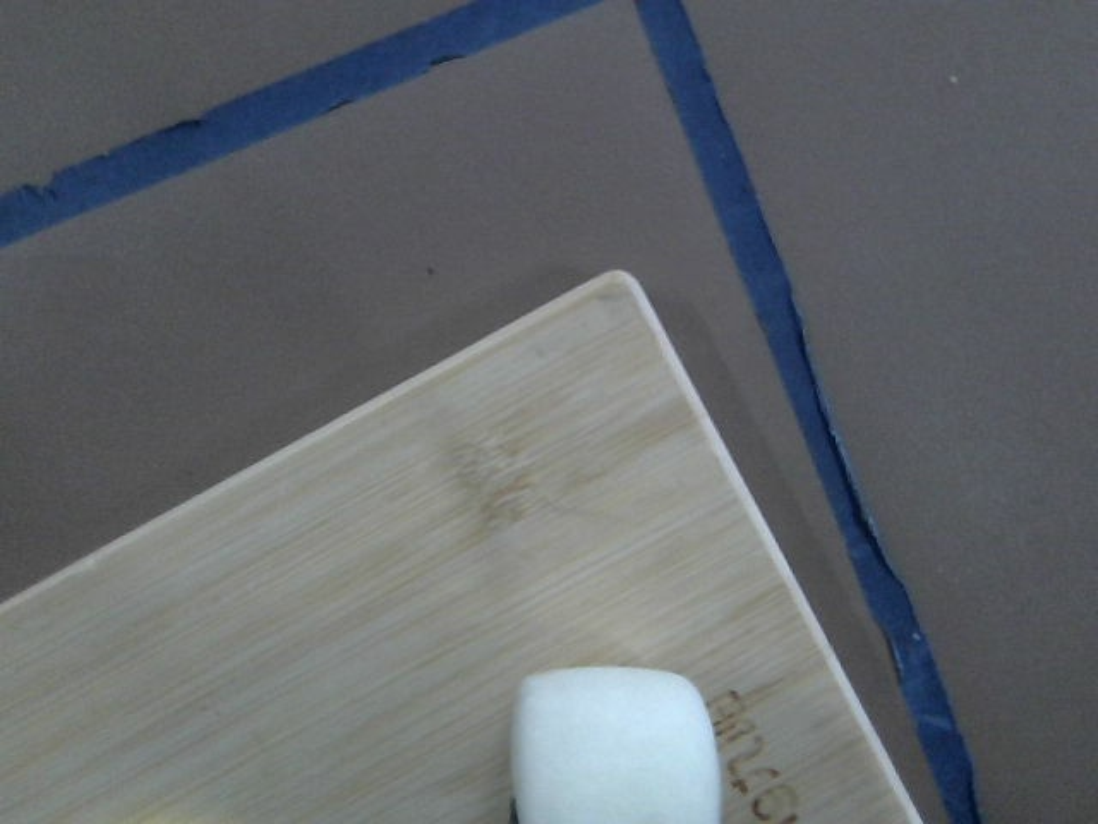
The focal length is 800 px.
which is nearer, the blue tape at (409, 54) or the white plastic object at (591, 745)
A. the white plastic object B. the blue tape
A
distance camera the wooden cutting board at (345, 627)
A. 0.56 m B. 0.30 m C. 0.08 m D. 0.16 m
D
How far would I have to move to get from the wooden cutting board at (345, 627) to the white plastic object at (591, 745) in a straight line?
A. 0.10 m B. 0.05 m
B
